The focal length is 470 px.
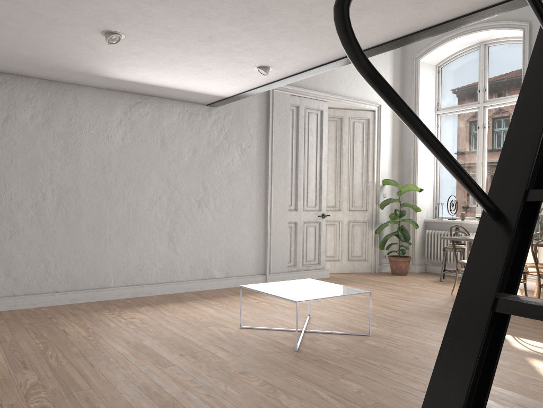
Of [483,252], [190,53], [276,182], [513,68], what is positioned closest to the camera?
[483,252]

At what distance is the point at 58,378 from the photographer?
9.99ft

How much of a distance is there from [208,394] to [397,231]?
5862mm

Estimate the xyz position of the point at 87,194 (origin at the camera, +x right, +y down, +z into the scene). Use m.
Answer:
(-2.11, -0.16, 5.39)

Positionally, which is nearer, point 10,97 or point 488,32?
point 10,97

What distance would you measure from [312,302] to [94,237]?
2.66 metres

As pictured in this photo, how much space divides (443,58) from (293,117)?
324cm

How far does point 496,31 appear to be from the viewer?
7247mm

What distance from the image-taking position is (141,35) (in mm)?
3702

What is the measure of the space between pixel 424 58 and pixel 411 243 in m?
3.24

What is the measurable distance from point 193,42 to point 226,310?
9.04 feet

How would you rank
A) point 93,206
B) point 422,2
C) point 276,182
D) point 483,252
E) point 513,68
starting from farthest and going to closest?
point 513,68 → point 276,182 → point 93,206 → point 422,2 → point 483,252

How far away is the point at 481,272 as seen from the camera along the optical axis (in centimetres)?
96

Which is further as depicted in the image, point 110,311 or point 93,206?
point 93,206

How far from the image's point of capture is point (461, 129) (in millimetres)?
8177

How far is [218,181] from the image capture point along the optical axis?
20.9ft

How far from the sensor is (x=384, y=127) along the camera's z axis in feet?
27.3

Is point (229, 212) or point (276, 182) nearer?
point (229, 212)

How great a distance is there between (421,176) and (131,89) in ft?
17.2

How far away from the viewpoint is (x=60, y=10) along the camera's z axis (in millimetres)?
3246

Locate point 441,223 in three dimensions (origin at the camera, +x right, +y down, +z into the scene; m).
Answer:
(2.96, 0.27, 8.20)

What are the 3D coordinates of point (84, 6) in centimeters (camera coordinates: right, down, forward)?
(-126, -136, 318)

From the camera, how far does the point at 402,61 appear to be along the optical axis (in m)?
8.57
